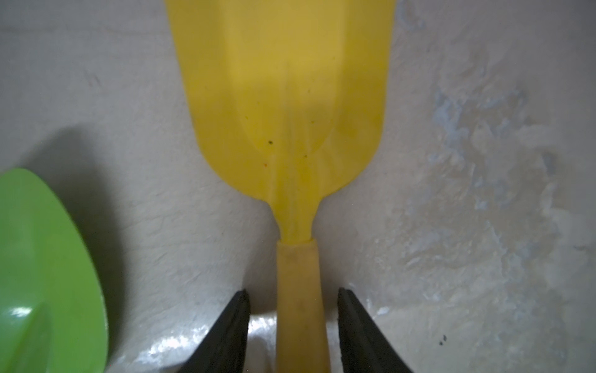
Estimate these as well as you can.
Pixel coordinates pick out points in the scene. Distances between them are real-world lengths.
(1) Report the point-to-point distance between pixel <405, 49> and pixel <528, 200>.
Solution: 9.1 cm.
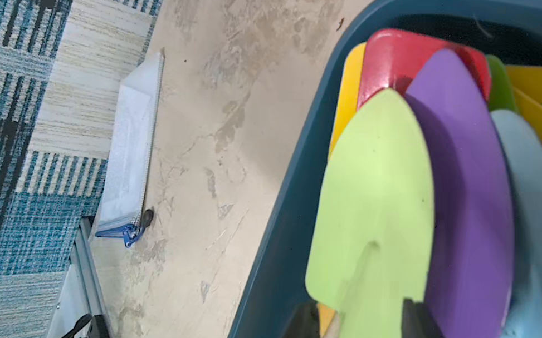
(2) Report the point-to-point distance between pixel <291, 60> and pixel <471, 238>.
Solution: 24.6 cm.
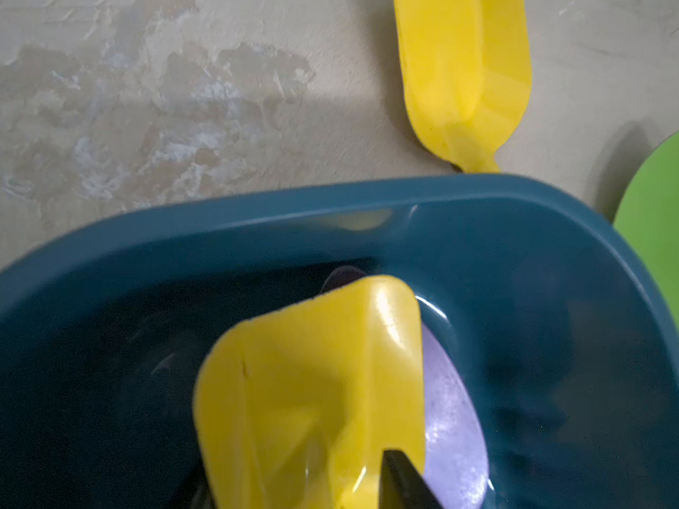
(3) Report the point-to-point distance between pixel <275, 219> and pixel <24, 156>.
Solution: 9.7 cm.
